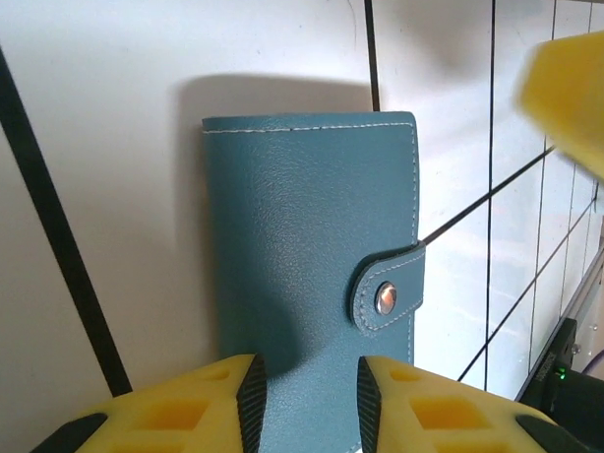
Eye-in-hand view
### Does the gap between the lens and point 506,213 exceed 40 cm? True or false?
false

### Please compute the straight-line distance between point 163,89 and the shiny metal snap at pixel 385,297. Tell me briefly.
Looks like 7.9 cm.

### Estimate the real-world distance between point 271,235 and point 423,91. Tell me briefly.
Somewhere around 9.8 cm.

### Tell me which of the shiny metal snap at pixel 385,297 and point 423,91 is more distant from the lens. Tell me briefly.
My answer is point 423,91.

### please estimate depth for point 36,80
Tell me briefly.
Roughly 6.4 cm from the viewpoint.

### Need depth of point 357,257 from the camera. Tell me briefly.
I'd say 10.7 cm.

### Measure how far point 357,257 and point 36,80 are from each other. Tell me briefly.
8.0 cm or so.

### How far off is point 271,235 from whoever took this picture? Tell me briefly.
It's roughly 8.8 cm from the lens.

